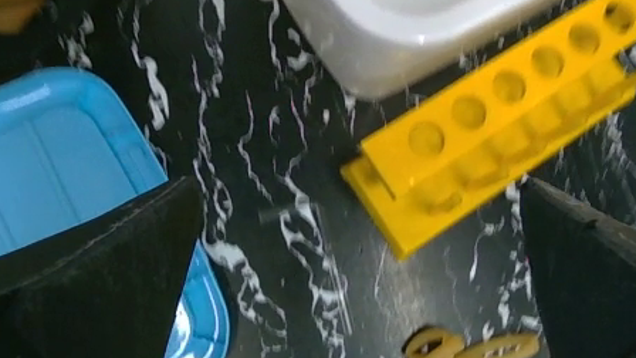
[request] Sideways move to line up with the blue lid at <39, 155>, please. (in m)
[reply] 0.221 left
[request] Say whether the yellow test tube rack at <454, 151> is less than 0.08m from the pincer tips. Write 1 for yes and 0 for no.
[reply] 0
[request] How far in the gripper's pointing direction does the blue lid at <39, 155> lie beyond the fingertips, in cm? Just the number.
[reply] 14.0
